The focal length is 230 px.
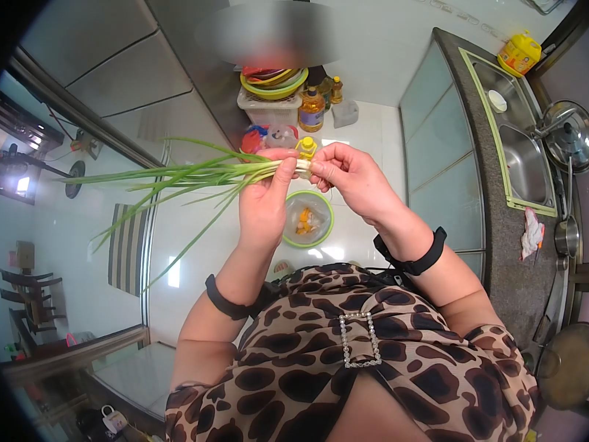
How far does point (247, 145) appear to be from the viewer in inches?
48.51

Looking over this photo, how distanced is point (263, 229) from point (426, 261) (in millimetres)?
210

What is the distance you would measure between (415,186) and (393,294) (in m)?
1.013

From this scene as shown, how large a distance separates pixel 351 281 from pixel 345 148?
0.731 ft

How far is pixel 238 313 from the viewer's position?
0.292 meters

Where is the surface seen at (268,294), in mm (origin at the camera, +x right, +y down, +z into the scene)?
(-40, 111, 330)

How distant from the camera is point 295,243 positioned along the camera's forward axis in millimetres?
1009

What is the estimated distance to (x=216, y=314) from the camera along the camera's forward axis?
0.918 ft

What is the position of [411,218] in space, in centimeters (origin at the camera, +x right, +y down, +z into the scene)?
(13.7, -0.3, 24.3)

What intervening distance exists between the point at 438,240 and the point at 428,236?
20mm

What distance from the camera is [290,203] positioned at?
3.464ft

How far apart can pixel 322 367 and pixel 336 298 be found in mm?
87

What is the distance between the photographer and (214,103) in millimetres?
968

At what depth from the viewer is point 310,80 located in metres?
1.033

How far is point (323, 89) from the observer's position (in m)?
1.132

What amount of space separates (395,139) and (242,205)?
1.350 metres

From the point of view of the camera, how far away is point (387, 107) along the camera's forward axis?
128.9 cm

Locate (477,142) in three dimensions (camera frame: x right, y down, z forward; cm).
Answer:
(58.3, -25.9, 52.0)
